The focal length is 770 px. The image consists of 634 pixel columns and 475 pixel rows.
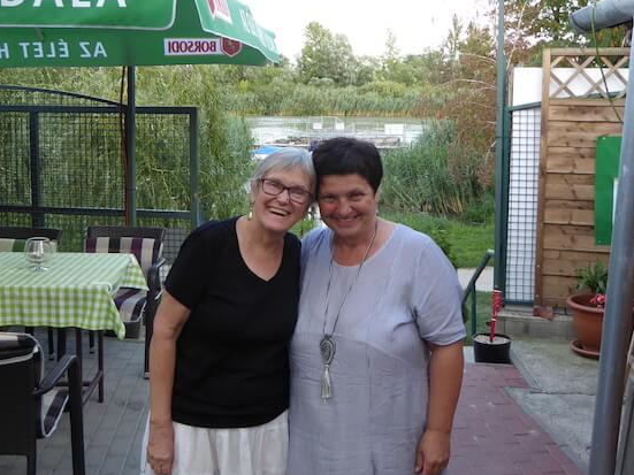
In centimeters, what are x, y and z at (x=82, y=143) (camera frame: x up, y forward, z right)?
(87, 699, -216)

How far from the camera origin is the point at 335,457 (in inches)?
85.4

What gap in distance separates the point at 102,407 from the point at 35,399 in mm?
1709

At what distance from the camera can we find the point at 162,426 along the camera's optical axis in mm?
2264

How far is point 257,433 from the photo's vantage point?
7.49 ft

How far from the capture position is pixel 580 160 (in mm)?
6378

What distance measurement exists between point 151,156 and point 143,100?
97.4 inches

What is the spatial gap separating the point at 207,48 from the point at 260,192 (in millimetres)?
4068

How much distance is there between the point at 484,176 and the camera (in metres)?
13.1

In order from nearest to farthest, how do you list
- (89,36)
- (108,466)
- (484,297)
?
(108,466) < (89,36) < (484,297)

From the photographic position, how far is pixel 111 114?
6.97m

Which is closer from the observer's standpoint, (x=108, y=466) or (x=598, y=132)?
(x=108, y=466)

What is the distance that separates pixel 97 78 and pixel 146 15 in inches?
313

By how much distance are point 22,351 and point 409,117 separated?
13893 millimetres

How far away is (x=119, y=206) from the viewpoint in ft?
23.1

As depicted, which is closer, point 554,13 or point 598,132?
point 598,132

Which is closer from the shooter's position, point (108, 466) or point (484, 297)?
point (108, 466)

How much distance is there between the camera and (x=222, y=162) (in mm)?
9377

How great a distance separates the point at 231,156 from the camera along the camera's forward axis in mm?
9542

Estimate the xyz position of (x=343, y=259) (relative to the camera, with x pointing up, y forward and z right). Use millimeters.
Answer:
(-59, 2173, 74)

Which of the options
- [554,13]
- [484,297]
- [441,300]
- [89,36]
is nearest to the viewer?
[441,300]

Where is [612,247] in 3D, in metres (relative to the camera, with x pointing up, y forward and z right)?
(-0.04, 3.22, 1.22)

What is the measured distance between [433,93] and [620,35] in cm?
521
